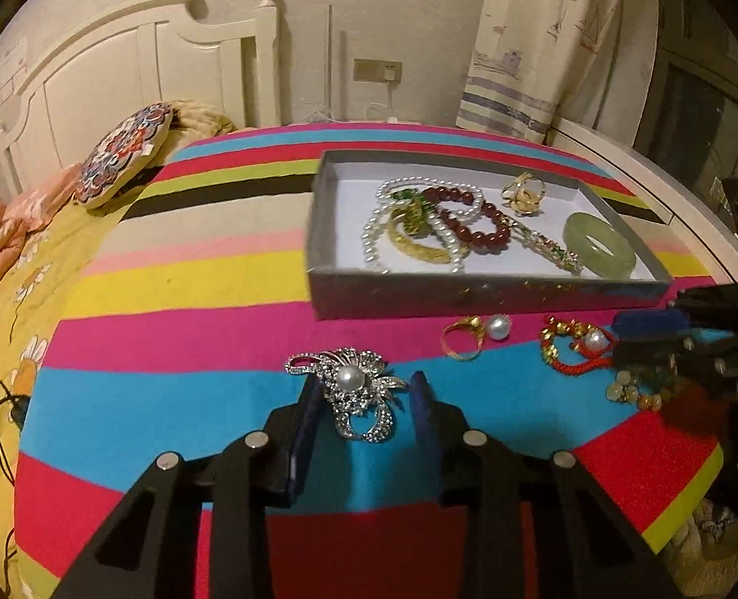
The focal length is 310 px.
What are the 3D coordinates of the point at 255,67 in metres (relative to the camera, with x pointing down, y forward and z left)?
(-0.795, 0.765, 0.383)

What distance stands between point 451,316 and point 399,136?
338 mm

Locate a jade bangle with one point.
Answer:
(615,269)

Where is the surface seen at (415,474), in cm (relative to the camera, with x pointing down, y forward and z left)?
(6.9, 10.6, -1.8)

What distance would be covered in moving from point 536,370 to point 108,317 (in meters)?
0.264

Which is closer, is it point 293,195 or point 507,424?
point 507,424

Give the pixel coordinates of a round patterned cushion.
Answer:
(124, 152)

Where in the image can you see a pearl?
(358, 392)

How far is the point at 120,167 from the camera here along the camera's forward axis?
1.672 feet

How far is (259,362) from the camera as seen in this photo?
0.452 feet

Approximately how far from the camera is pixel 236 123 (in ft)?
2.915

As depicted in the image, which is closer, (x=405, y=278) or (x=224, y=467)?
(x=224, y=467)

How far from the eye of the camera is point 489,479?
6.1 centimetres

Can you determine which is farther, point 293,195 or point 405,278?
point 293,195

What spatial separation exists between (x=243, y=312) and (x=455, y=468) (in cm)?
13.3

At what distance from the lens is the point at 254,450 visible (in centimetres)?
7.2

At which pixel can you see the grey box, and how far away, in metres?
(466,293), 0.149 metres

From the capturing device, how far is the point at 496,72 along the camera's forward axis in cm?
64.8

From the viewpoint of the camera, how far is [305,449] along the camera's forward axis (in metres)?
0.084

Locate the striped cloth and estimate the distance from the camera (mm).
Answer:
[194, 338], 144 mm

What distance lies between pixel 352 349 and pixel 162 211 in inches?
9.57

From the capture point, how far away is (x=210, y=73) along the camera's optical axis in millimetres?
724
